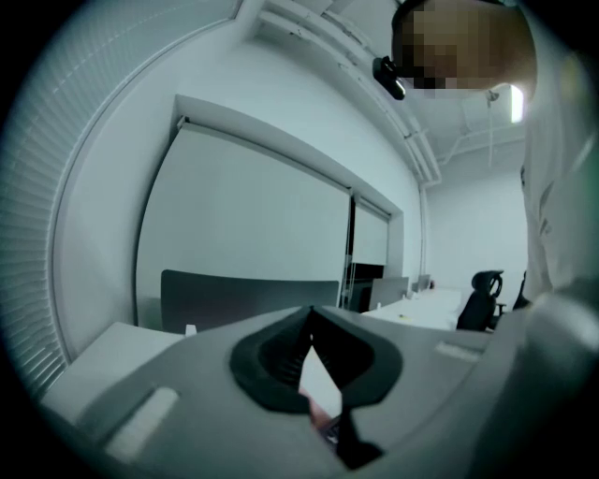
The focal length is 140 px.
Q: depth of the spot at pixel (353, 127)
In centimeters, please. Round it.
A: Approx. 113 centimeters.
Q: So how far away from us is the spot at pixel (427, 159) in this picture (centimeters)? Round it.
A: Approx. 175 centimeters.
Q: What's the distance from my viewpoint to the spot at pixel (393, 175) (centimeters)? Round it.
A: Approx. 154 centimeters.
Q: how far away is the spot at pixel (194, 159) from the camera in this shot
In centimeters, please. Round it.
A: Approx. 56 centimeters.
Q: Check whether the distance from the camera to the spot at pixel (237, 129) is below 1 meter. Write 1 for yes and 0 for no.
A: 1
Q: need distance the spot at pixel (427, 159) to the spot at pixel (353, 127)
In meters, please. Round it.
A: Approx. 1.72 meters.
